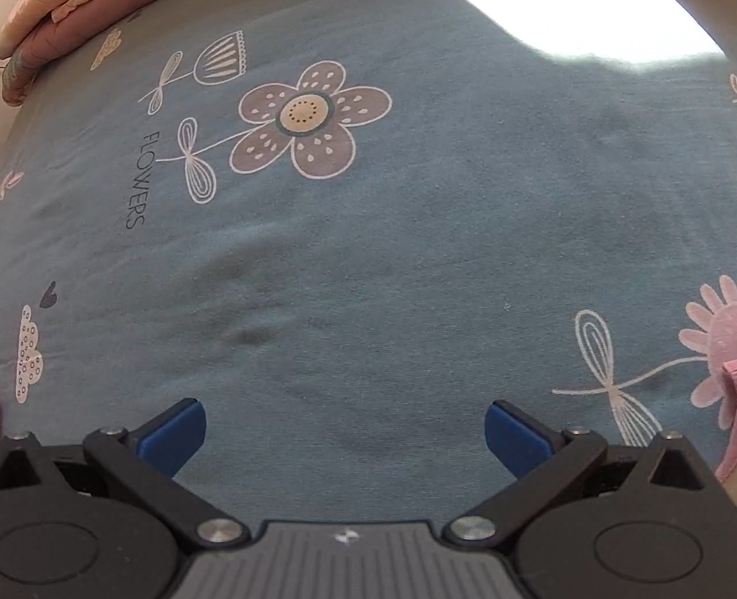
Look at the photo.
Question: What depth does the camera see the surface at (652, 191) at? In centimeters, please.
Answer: 31.4 centimeters from the camera.

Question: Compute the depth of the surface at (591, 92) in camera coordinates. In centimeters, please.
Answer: It's roughly 35.3 centimeters from the lens.

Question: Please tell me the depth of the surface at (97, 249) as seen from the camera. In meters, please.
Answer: I'd estimate 0.447 meters.

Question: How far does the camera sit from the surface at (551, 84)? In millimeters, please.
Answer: Depth: 365 millimeters.

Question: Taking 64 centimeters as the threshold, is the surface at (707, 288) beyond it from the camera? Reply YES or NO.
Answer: NO

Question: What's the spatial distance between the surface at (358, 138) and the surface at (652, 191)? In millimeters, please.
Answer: Close to 282 millimeters.

